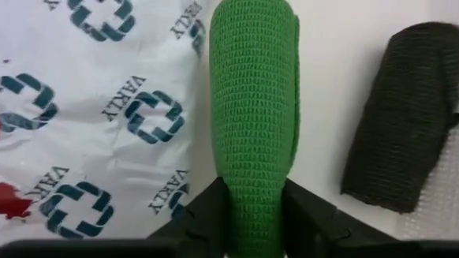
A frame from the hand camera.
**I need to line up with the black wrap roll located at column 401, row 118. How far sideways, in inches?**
Estimate: 3 in right.

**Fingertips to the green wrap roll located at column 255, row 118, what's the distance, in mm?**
Around 33 mm, I'd say.

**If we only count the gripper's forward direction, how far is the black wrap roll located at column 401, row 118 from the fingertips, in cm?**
About 4 cm along the axis.

